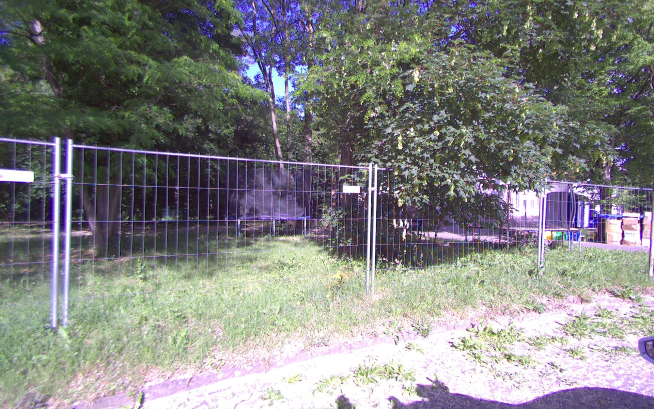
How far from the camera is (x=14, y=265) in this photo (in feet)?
21.4

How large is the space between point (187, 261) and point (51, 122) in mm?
3312

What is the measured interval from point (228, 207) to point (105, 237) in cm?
522

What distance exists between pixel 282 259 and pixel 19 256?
6.04 metres

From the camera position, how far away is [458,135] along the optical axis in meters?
4.44

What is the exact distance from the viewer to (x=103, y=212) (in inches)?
345

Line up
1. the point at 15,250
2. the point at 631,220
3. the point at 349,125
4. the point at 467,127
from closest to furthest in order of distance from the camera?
the point at 467,127 < the point at 349,125 < the point at 15,250 < the point at 631,220

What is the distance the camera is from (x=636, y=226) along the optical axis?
52.9 feet

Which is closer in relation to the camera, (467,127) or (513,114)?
(513,114)

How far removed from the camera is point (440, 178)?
4610 mm

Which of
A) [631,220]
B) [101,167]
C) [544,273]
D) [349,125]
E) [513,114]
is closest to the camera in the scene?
[513,114]

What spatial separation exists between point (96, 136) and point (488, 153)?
9.12m

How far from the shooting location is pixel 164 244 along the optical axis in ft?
34.2

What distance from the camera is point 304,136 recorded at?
1890 cm

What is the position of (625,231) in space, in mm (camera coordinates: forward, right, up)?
(16076, 14212, -1127)

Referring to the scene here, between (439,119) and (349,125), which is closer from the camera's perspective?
(439,119)

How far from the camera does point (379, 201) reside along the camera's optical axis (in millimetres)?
7116

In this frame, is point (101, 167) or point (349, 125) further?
point (101, 167)

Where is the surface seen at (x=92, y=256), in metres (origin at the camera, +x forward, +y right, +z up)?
(7.94, -5.61, -1.12)

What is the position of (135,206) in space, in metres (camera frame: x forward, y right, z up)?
(27.87, -16.12, 0.08)

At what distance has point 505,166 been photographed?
5.00 m

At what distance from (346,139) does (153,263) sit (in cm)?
500

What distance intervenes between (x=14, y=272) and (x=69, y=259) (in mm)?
1507
